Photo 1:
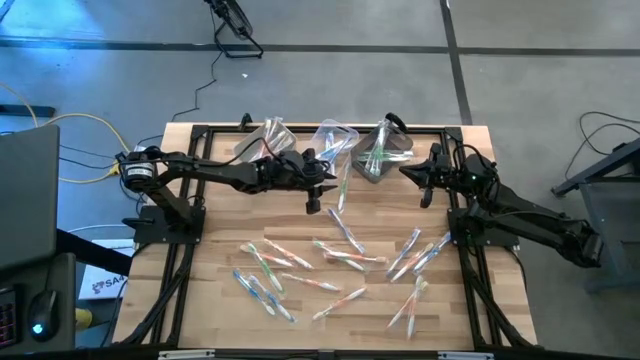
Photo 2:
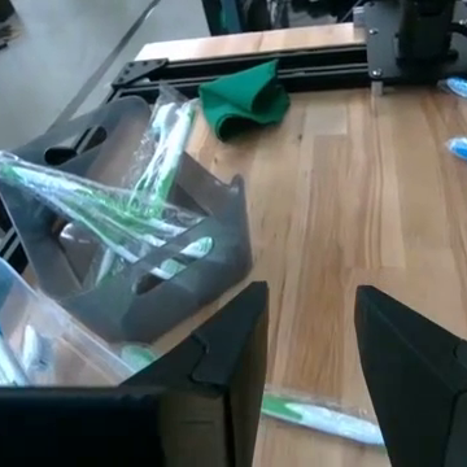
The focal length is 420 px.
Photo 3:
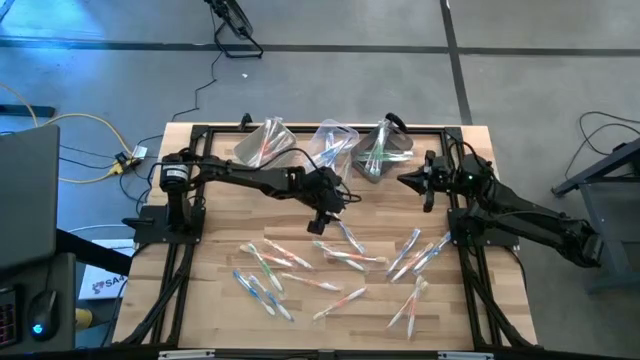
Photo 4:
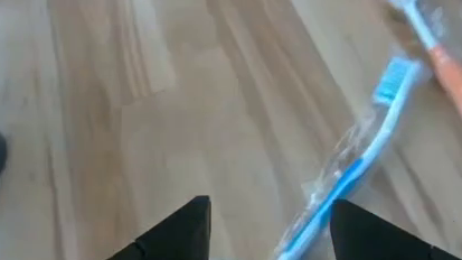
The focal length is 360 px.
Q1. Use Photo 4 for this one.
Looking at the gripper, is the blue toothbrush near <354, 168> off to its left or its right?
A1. Measured against the claw, the blue toothbrush near <354, 168> lies right.

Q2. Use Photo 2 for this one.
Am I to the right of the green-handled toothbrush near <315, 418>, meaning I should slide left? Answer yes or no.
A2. No.

